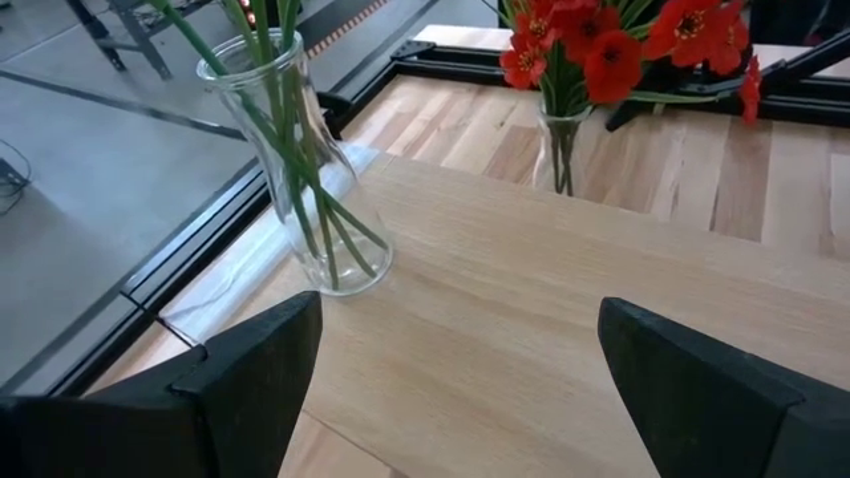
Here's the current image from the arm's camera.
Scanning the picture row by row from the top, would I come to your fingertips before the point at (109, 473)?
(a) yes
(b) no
a
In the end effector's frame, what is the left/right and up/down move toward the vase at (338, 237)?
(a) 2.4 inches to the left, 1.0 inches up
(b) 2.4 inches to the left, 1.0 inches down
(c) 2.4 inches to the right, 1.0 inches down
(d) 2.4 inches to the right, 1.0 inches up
b
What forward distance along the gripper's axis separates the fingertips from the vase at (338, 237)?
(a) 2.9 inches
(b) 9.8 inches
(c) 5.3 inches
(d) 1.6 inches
c
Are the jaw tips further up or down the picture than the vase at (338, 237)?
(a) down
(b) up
a
